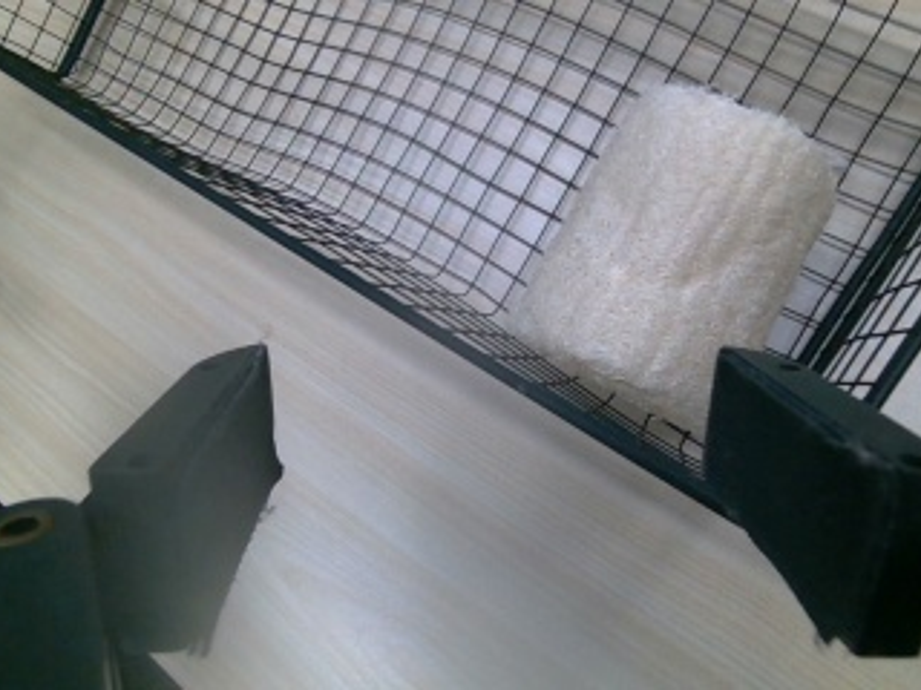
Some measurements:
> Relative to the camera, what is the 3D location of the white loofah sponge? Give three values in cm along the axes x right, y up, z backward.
(5.5, 1.5, -15.1)
